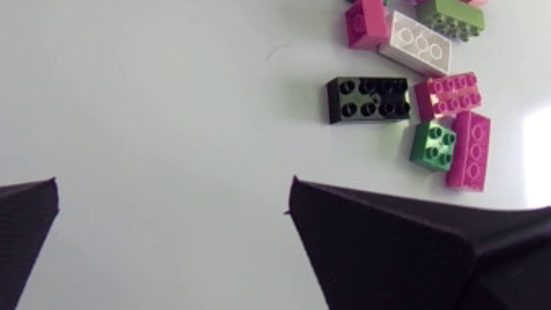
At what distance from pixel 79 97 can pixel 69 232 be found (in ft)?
0.313

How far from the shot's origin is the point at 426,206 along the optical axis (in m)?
0.076

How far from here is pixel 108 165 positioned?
0.754 feet

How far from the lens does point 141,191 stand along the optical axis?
23.5 cm

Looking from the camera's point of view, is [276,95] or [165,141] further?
[276,95]

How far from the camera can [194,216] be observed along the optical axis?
0.244 meters

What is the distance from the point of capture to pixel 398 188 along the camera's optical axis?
287 millimetres

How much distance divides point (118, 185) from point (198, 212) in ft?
0.187

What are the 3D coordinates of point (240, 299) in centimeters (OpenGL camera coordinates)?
(-1.9, -10.3, -25.1)

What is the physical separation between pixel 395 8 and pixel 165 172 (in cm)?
23.4

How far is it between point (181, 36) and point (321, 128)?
121 mm

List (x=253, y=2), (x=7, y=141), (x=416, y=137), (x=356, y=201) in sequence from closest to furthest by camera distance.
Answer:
(x=356, y=201) → (x=7, y=141) → (x=253, y=2) → (x=416, y=137)

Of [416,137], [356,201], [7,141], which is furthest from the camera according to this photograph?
[416,137]

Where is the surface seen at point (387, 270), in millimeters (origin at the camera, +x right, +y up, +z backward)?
(25, -25, -75)

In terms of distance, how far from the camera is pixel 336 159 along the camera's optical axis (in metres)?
0.273

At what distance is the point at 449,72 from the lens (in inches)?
11.07

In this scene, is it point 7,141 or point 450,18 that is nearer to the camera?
point 7,141

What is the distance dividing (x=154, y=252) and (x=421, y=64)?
244 millimetres

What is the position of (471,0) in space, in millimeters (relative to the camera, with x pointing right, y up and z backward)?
(207, 136, -311)

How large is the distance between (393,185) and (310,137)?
0.267 feet

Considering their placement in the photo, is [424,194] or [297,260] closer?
[297,260]

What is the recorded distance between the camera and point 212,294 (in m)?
0.246

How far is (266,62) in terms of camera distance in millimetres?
263
